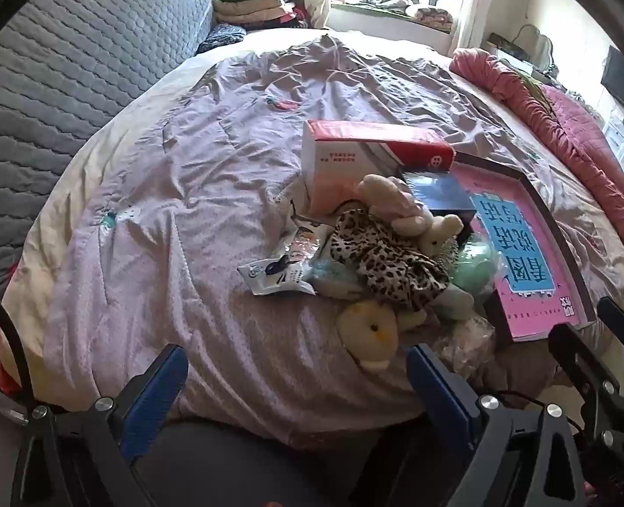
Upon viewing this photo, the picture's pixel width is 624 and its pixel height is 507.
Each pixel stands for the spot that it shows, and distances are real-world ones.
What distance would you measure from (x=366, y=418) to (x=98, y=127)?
0.730 m

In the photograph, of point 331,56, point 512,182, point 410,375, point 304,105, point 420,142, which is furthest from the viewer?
point 331,56

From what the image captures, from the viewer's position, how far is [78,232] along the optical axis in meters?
0.244

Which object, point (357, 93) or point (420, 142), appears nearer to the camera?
point (420, 142)

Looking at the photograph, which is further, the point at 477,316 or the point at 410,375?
the point at 477,316

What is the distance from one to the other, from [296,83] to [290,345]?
1.874ft

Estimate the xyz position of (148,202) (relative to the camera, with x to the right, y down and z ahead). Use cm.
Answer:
(-20.7, -6.8, 29.1)

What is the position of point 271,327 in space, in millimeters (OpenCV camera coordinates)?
(-33, 60, 210)

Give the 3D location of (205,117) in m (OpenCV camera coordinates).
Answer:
(-0.192, -0.256, 0.423)

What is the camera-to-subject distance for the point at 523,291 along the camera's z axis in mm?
255

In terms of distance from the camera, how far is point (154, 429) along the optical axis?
0.216 feet

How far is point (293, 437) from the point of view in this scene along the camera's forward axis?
0.190 meters

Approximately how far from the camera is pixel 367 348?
0.192 meters

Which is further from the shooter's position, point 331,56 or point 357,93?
point 331,56

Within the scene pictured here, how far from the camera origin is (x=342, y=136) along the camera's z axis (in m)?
0.265

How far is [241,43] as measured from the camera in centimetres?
93.0

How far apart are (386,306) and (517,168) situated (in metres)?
0.501

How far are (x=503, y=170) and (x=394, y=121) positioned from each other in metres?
0.234

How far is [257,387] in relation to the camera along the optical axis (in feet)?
0.609

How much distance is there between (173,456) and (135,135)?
0.504 metres

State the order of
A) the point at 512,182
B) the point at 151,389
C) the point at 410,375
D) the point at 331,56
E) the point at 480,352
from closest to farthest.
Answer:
the point at 151,389 → the point at 410,375 → the point at 480,352 → the point at 512,182 → the point at 331,56

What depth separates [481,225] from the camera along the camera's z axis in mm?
309

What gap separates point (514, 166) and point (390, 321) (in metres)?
0.501
